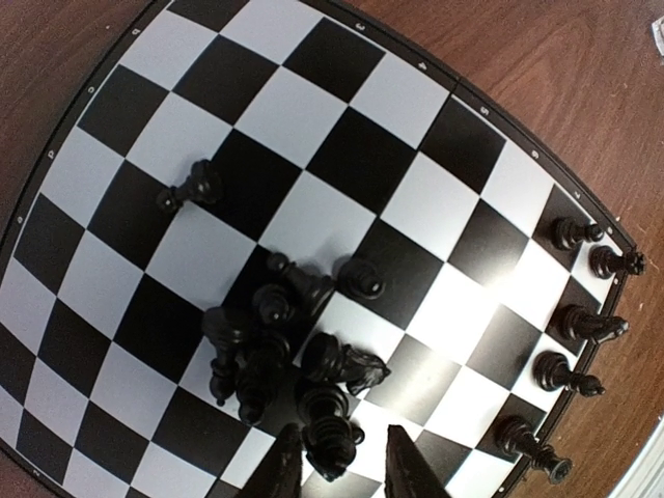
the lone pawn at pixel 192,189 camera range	10.8 centimeters.
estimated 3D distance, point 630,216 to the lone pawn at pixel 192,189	24.4 centimeters.
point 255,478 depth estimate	6.4 centimeters.
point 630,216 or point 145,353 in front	Point 145,353.
